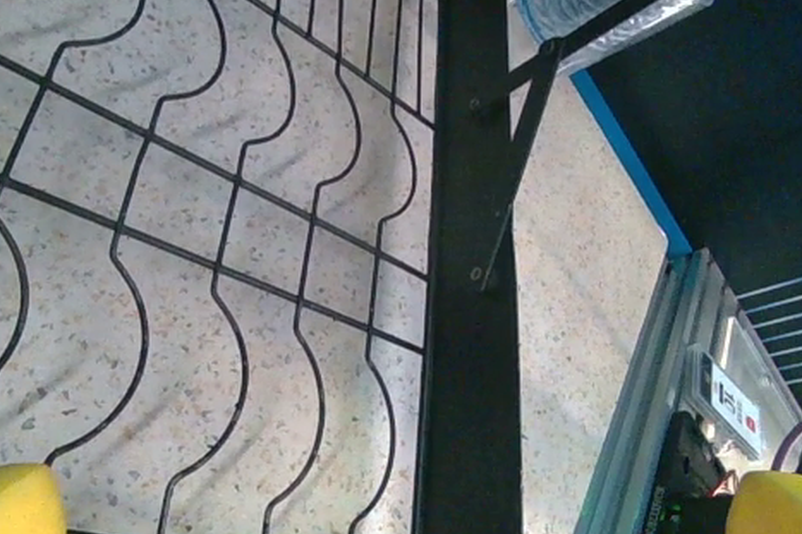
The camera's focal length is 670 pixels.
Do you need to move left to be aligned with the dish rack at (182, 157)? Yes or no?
Yes.
